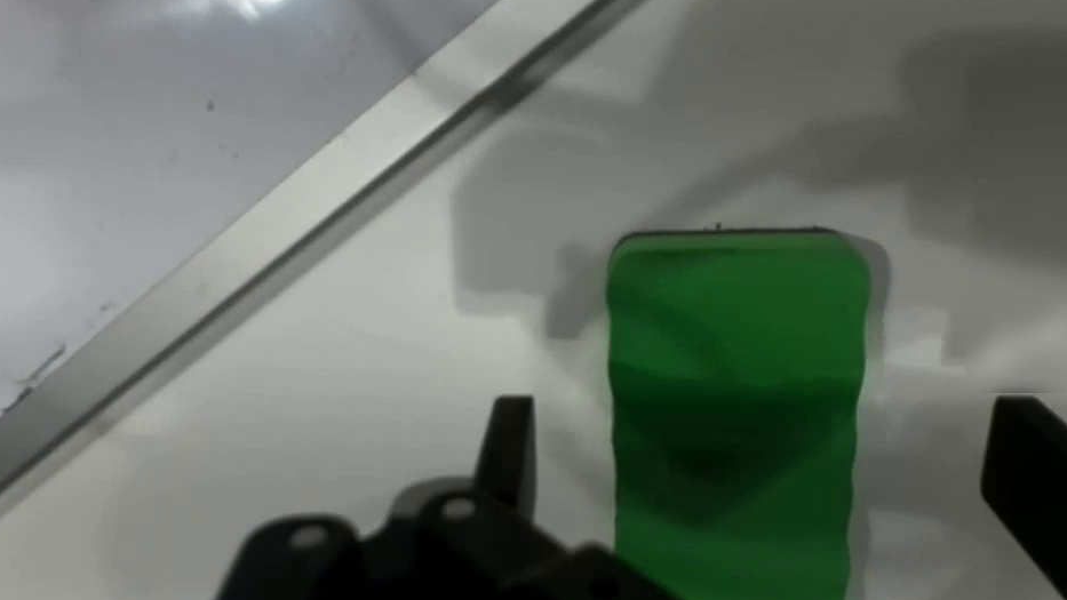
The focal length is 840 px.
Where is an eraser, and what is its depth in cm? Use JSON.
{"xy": [738, 320], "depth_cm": 17.5}
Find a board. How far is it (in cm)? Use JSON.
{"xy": [89, 172], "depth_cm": 18.8}
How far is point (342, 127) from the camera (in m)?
0.182
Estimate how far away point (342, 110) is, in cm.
18.1
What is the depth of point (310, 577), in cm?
9.9
